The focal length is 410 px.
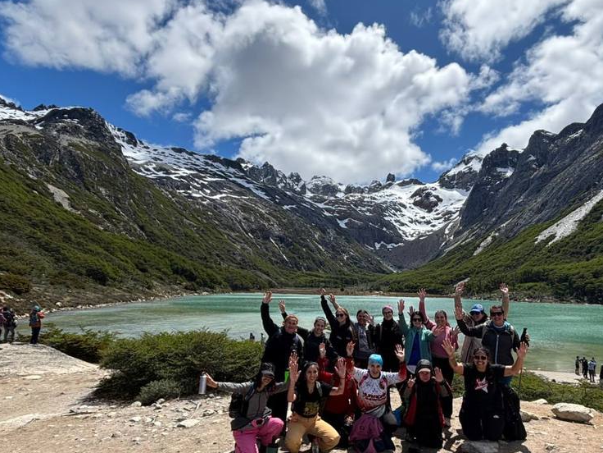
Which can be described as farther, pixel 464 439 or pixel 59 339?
pixel 59 339

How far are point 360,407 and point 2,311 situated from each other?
2289cm

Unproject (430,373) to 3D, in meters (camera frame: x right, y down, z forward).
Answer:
(2.65, 3.03, 7.90)

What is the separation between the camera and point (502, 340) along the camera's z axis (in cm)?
848

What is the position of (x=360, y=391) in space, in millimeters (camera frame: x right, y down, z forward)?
(1265, 3483, 8229)

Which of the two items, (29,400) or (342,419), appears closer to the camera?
(342,419)

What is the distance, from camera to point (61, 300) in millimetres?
72384

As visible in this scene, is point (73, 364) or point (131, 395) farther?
point (73, 364)

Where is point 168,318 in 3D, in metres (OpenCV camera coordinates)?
(-20.16, 14.83, 65.31)

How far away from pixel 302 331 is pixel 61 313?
68.4 meters

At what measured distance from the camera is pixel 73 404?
1336 cm

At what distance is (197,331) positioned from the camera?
1646 centimetres

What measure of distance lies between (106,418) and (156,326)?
149ft

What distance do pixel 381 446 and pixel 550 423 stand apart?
16.4 feet

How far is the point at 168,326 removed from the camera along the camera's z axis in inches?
2141

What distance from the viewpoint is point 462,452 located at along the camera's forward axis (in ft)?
25.1

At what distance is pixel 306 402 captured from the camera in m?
7.65

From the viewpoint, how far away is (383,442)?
7.83 metres

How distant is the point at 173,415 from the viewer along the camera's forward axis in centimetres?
1134

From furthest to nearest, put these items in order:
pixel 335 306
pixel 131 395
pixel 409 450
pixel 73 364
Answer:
pixel 73 364 > pixel 131 395 > pixel 335 306 > pixel 409 450

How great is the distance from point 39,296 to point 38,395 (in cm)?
5999

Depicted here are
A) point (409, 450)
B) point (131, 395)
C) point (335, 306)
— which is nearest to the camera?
point (409, 450)

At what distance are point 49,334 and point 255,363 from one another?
54.5 feet
